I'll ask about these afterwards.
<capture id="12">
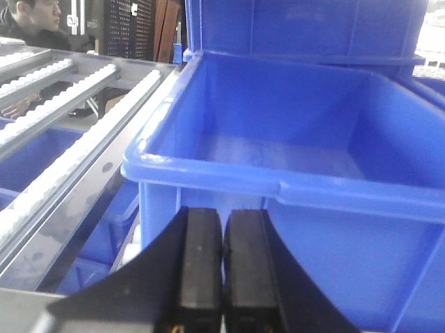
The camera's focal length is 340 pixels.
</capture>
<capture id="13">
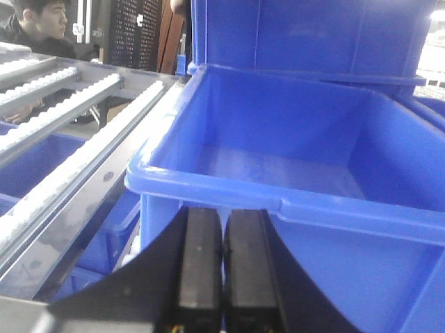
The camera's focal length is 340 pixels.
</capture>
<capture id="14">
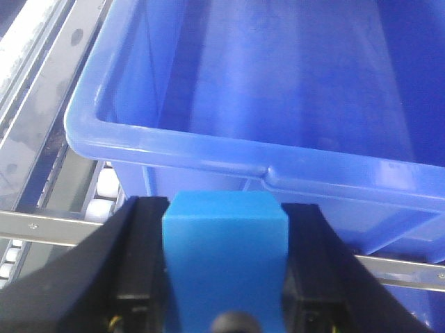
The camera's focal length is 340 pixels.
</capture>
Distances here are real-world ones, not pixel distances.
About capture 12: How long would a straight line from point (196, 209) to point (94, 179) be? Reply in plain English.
My estimate is 0.412 meters.
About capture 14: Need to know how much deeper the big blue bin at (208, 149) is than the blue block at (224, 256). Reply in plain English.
Around 0.095 meters deeper.
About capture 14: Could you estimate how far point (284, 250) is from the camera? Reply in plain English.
Somewhere near 0.093 meters.
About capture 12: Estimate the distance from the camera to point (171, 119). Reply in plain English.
Looks like 0.347 meters.
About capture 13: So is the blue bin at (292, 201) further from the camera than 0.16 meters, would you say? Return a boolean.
True
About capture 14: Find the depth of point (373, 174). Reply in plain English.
About 0.191 meters.
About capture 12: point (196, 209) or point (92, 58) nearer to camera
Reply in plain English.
Should be point (196, 209).
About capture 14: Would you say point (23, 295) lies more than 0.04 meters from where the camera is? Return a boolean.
True
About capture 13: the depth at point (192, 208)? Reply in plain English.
That's 0.114 meters.
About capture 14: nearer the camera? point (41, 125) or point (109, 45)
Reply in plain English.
Should be point (109, 45).
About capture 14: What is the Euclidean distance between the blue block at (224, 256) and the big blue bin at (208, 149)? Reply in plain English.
Estimated: 0.100 meters.
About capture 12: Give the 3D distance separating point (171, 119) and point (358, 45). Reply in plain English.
Estimated: 0.453 meters.
